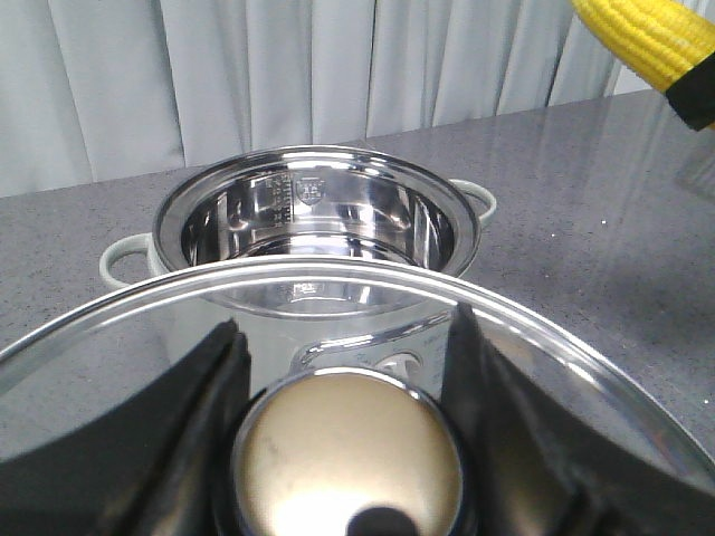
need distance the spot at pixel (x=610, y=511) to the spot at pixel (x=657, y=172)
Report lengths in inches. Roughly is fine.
About 34 in.
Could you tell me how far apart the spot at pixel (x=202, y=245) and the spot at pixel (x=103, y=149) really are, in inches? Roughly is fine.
Roughly 14 in.
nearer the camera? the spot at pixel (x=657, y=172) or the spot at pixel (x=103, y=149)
It's the spot at pixel (x=103, y=149).
